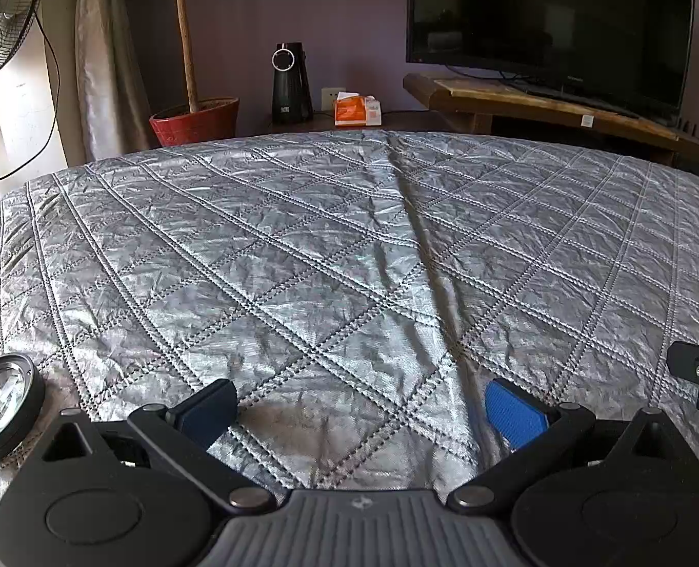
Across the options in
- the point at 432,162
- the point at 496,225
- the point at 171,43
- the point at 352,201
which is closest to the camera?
the point at 496,225

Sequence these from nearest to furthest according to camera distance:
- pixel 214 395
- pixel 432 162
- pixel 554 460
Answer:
pixel 554 460 → pixel 214 395 → pixel 432 162

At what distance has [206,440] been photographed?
0.11 meters

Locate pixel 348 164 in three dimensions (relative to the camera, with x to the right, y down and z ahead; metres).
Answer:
(-0.001, -0.118, 0.365)

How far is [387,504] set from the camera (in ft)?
0.19

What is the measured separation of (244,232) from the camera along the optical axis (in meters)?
0.26

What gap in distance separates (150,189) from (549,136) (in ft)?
3.19

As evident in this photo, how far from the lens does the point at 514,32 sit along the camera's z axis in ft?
2.73

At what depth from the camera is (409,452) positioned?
130 mm

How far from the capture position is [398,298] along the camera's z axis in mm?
200

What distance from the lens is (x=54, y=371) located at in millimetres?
157

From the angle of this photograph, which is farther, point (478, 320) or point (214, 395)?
point (478, 320)

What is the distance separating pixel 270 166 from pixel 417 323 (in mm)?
257

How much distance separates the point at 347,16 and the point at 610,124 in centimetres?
88.0

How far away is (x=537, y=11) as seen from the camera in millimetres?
784

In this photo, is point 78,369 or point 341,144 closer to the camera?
point 78,369

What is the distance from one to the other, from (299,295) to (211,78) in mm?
1237

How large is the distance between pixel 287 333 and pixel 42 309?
0.597 ft

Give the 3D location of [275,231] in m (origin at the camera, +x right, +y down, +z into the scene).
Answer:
(-0.052, -0.036, 0.262)

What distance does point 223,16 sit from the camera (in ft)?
3.26

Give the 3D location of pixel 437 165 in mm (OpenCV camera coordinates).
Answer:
(88, -120, 369)

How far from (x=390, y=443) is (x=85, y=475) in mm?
107

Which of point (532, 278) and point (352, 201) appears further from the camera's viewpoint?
point (352, 201)
